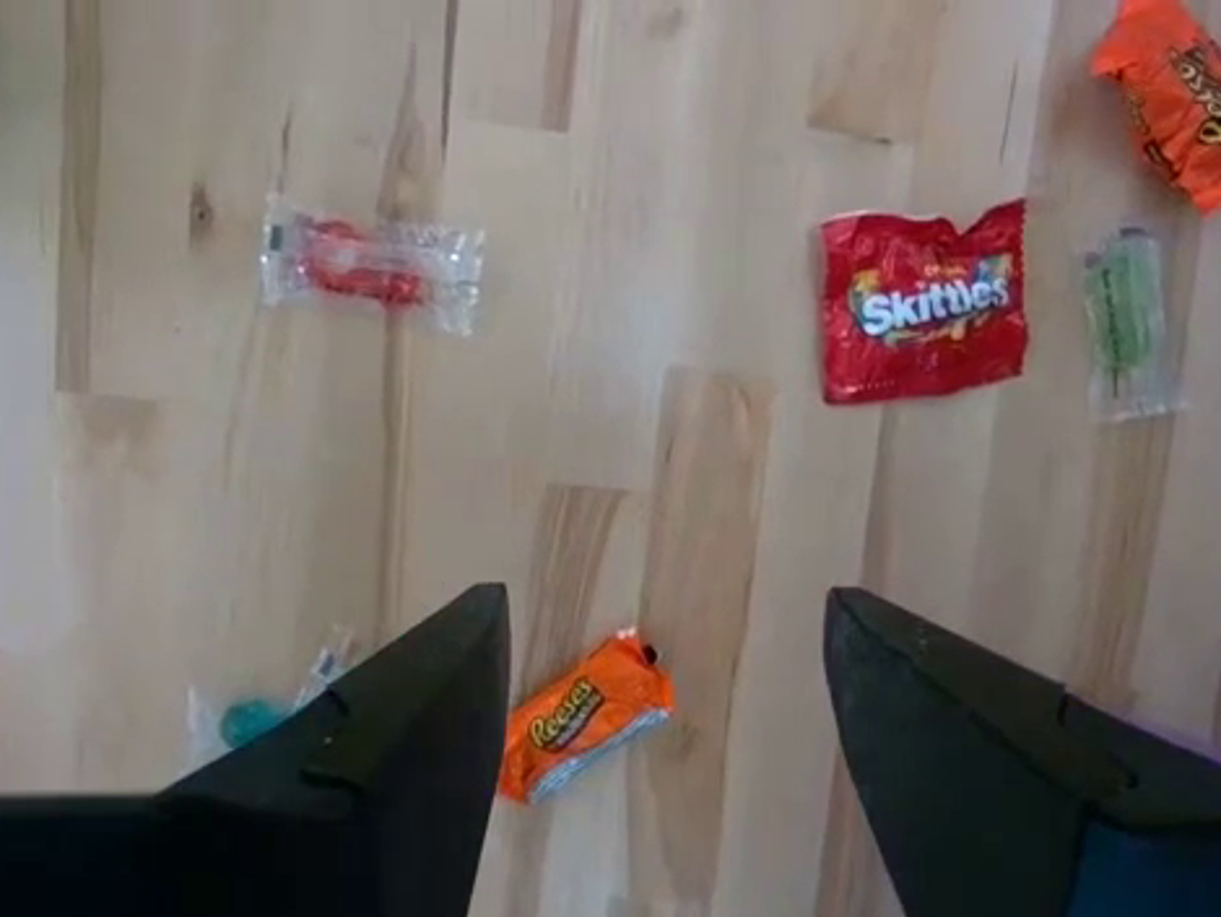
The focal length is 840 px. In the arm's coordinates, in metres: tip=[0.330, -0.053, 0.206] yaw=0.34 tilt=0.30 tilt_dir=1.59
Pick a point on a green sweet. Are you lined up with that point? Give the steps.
Green sweet: at (1126, 320)
Where the gripper would land: (570, 489)
Offset right in the picture ≈ 0.213 m
Offset up in the picture ≈ 0.063 m
Picture right, in the arm's axes = (cos(yaw), sin(yaw)) = (cos(0.34), sin(0.34)) = (0.943, 0.333)
Picture up, in the arm's axes = (-sin(yaw), cos(yaw)) = (-0.333, 0.943)
Move = offset right · picture right + offset up · picture up = 0.213 · (0.943, 0.333) + 0.063 · (-0.333, 0.943) = (0.180, 0.130) m
Target = tip + move = (0.330, -0.053) + (0.180, 0.130) = (0.510, 0.077) m
Distance to move = √(0.180² + 0.130²) = 0.222 m
Lined up (within 0.02 m)? 0.222 ≥ 0.02, so no
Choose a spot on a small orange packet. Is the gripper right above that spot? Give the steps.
Small orange packet: at (583, 715)
Where the gripper would land: (570, 489)
Offset right in the picture ≈ 0.003 m
Offset up in the picture ≈ -0.084 m
Picture right, in the arm's axes = (cos(yaw), sin(yaw)) = (cos(0.34), sin(0.34)) = (0.943, 0.333)
Picture up, in the arm's axes = (-sin(yaw), cos(yaw)) = (-0.333, 0.943)
Move = offset right · picture right + offset up · picture up = 0.003 · (0.943, 0.333) + (-0.084) · (-0.333, 0.943) = (0.031, -0.078) m
Target = tip + move = (0.330, -0.053) + (0.031, -0.078) = (0.361, -0.131) m
Distance to move = √(0.031² + (-0.078)²) = 0.084 m
Lined up (within 0.02 m)? 0.084 ≥ 0.02, so no
